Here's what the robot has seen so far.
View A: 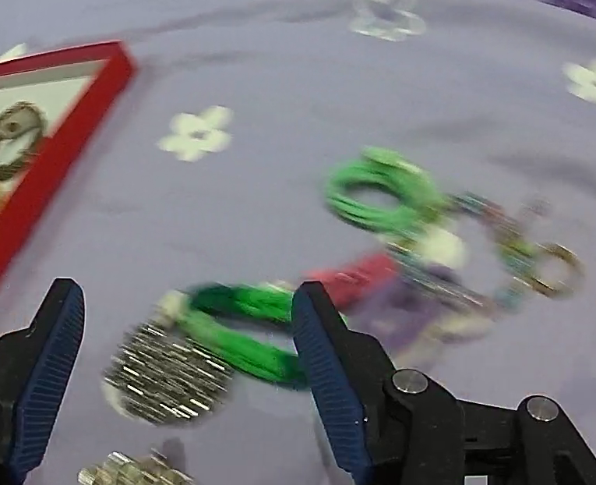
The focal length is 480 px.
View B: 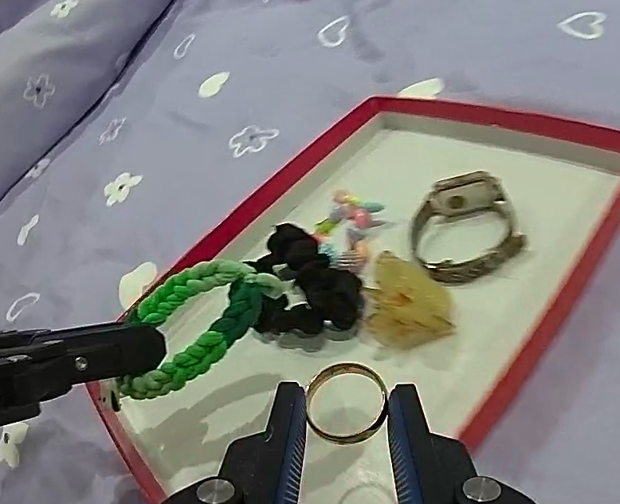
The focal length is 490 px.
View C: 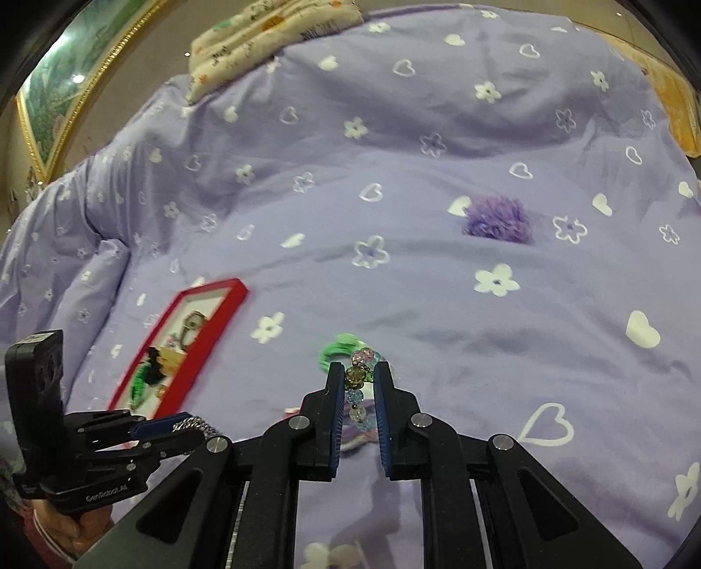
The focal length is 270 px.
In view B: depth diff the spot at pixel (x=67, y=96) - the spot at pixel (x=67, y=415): 12.8 inches
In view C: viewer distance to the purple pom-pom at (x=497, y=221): 9.6 inches
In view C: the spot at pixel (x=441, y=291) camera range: 9.5 inches
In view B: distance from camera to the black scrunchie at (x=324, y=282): 9.8 inches
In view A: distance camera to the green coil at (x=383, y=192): 8.9 inches
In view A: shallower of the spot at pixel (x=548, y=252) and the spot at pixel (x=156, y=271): The spot at pixel (x=548, y=252)
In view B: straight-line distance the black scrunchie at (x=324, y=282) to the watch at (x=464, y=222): 3.4 inches
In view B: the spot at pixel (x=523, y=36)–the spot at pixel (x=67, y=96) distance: 22.6 inches
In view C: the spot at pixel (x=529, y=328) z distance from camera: 7.0 inches
